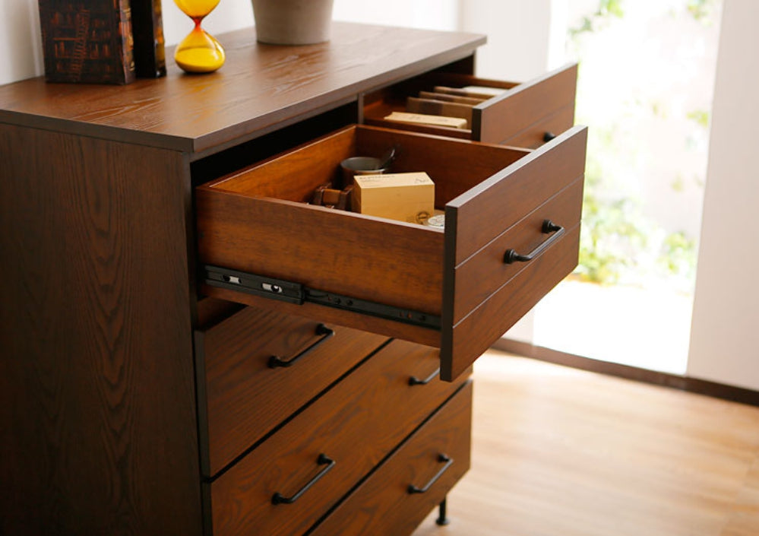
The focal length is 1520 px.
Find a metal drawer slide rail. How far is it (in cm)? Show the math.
Location: (311, 295)
Opposite edges: (206, 274), (438, 322)
Apparent size = sqrt((438 - 206)^2 + (322 - 274)^2) = 237 px
Real size: about 28.7 cm
Depth = focal length * real size / apparent size = 1520 * 28.7 / 237 = 184.1 cm
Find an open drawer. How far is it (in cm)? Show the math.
Location: (400, 253)
Opposite edges: (199, 244), (576, 232)
Apparent size = sqrt((576 - 199)^2 + (244 - 232)^2) = 377 px
Real size: about 45.8 cm
Depth = focal length * real size / apparent size = 1520 * 45.8 / 377 = 184.7 cm
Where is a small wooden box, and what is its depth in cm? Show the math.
Location: (395, 196)
Opposite edges: (352, 193), (434, 199)
Apparent size = sqrt((434 - 352)^2 + (199 - 193)^2) = 82 px
Real size: about 10.6 cm
Depth = focal length * real size / apparent size = 1520 * 10.6 / 82 = 196.5 cm
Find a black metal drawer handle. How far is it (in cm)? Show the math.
Location: (308, 484)
Opposite edges: (272, 503), (333, 460)
Apparent size = sqrt((333 - 272)^2 + (503 - 460)^2) = 75 px
Real size: about 10.6 cm
Depth = focal length * real size / apparent size = 1520 * 10.6 / 75 = 214.8 cm
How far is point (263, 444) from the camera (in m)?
2.032
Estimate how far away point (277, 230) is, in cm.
182.4
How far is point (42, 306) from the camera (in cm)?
199.3
